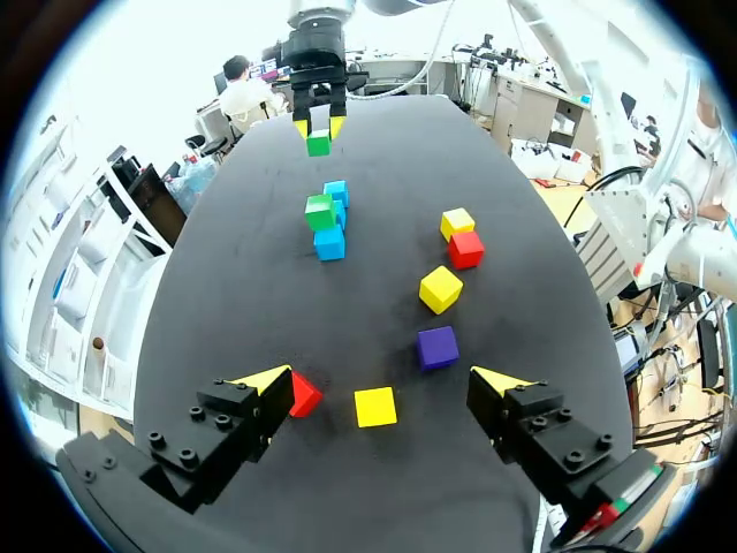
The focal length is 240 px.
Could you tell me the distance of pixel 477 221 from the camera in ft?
1.009

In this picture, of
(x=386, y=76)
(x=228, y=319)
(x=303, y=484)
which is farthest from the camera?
(x=386, y=76)

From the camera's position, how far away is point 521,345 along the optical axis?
215 mm

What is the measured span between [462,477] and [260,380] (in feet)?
0.631

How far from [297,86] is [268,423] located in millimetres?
365

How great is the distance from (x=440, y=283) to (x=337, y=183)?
20.8cm

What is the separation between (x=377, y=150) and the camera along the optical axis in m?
0.428

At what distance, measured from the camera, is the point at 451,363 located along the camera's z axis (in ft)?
0.656

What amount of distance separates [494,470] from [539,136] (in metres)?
2.319

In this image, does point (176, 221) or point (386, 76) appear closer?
point (176, 221)

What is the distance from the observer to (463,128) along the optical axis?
0.478m

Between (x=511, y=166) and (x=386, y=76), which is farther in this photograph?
(x=386, y=76)

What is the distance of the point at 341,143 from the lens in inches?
18.06

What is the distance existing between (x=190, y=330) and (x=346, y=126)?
554 mm

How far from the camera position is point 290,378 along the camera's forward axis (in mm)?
104

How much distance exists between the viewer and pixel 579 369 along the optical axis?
7.40 inches

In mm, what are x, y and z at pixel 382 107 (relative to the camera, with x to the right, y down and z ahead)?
(9, -511, 578)

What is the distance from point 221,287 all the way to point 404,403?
270 mm

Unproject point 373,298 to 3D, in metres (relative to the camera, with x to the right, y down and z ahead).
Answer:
(-0.006, 0.018, 0.256)

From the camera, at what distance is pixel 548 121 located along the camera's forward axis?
1.321m

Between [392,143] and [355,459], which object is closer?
[355,459]

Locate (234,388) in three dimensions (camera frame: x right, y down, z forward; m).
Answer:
(-0.051, 0.038, 0.069)

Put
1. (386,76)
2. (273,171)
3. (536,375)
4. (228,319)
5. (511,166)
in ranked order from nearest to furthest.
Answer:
(536,375), (228,319), (511,166), (273,171), (386,76)
